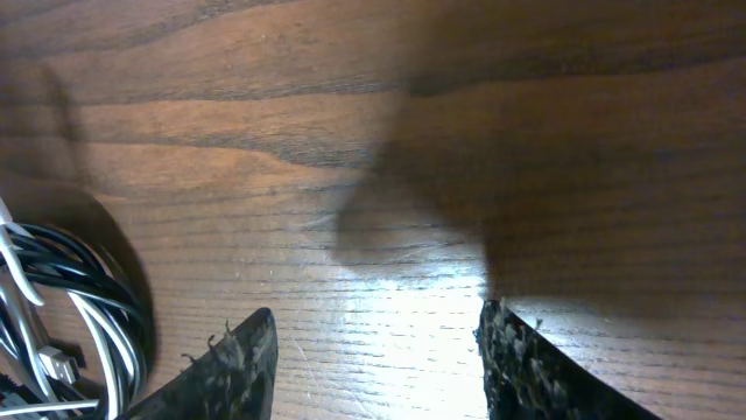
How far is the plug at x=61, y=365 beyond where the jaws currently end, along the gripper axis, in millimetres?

58 mm

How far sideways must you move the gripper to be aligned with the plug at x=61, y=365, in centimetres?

14.7 cm to the left

